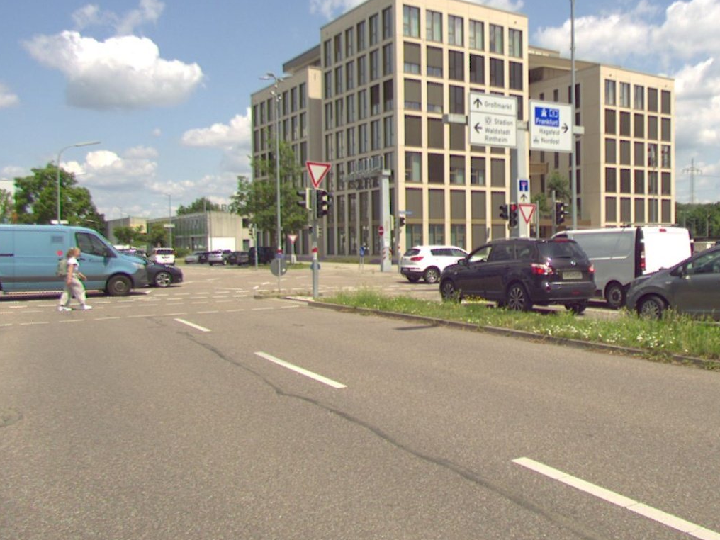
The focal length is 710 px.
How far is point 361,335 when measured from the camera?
1253 cm

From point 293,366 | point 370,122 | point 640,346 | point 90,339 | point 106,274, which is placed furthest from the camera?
point 370,122

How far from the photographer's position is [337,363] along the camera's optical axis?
9396mm

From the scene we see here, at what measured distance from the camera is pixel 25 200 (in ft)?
186

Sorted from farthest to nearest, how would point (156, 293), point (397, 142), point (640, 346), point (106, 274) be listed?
point (397, 142)
point (156, 293)
point (106, 274)
point (640, 346)

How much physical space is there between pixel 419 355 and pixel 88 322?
1004 cm

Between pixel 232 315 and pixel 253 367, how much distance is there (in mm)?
9270

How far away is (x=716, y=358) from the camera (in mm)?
7313

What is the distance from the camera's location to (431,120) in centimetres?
7121

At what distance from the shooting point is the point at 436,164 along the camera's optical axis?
71.7 metres

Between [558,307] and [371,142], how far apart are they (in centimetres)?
6176

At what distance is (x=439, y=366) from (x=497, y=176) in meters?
68.9

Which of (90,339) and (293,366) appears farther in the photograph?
(90,339)

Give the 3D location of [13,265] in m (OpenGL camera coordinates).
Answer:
(-10.33, 0.15, -23.20)

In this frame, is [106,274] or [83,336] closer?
[83,336]

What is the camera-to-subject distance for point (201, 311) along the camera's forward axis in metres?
20.5

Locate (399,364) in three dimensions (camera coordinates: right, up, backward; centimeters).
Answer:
(52, -118, -908)

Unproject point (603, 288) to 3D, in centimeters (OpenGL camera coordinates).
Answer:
(574, -43, -1605)

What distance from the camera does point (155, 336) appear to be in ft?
43.5

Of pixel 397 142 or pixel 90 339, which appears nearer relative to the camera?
pixel 90 339

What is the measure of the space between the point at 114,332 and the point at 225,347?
13.2 feet

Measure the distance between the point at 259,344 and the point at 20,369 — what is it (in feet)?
10.8

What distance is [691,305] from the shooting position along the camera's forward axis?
437 inches
